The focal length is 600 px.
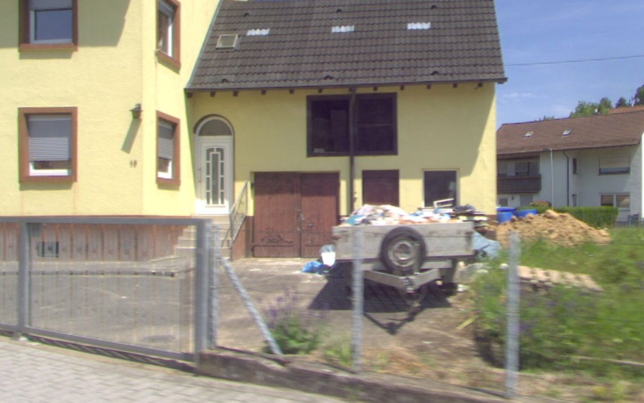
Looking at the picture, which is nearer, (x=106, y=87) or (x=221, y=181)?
(x=106, y=87)

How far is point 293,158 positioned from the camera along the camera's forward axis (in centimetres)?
1568

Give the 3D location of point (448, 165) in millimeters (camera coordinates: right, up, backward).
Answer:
(3218, 875, -14976)

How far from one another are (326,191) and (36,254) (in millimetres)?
9638

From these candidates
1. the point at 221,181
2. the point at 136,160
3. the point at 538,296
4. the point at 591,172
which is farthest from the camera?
the point at 591,172

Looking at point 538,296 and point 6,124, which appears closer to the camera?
point 538,296

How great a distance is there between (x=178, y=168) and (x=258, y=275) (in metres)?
4.45

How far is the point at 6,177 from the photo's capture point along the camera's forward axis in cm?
1386

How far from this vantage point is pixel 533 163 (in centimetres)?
5240

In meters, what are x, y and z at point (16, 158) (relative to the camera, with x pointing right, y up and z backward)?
(-6.84, 0.94, -13.84)

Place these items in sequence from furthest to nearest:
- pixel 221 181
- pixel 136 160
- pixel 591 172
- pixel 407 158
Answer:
pixel 591 172 > pixel 221 181 > pixel 407 158 > pixel 136 160

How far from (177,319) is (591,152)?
4792 cm

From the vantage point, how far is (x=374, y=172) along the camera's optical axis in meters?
15.4

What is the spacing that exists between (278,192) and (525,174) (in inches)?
1663

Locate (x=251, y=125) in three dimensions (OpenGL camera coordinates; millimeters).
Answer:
(-1817, 1921, -15841)

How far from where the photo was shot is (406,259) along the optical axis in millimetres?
7828

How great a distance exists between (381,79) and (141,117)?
18.9 ft

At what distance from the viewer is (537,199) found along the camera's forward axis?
50.5m

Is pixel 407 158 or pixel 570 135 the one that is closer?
pixel 407 158

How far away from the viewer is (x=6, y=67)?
45.4 ft

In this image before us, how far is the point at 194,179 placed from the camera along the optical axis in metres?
16.0

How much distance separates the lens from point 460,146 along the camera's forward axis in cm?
1489

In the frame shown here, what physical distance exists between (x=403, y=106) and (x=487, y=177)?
2.71 m
